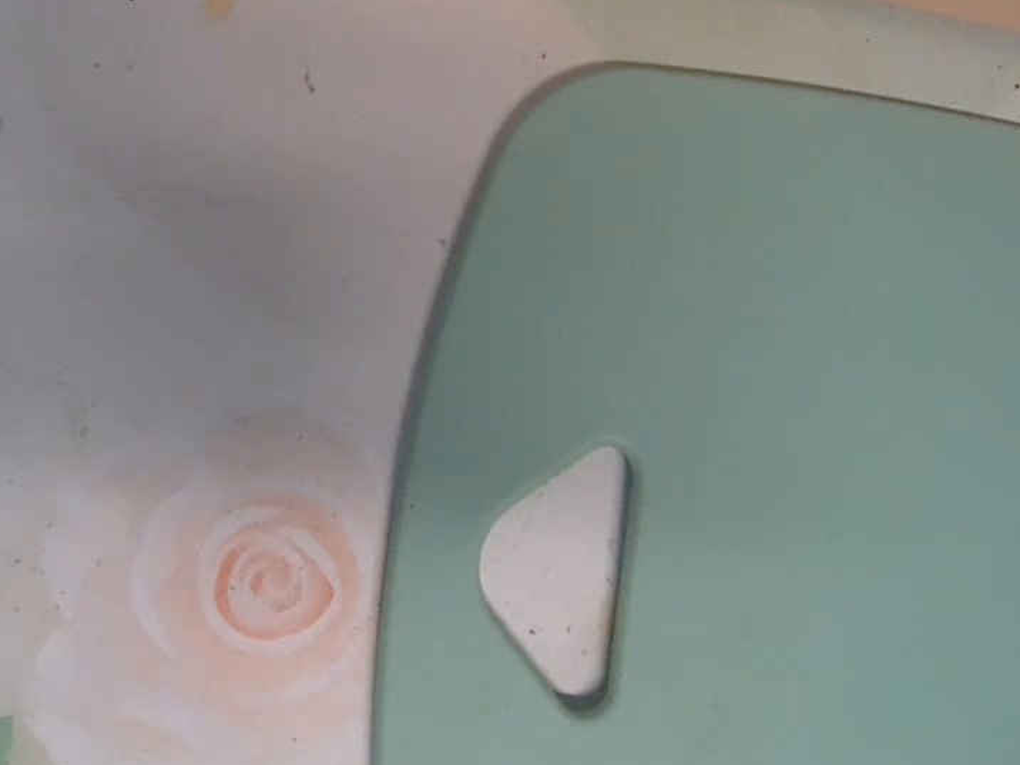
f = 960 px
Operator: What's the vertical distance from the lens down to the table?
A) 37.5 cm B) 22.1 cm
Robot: B
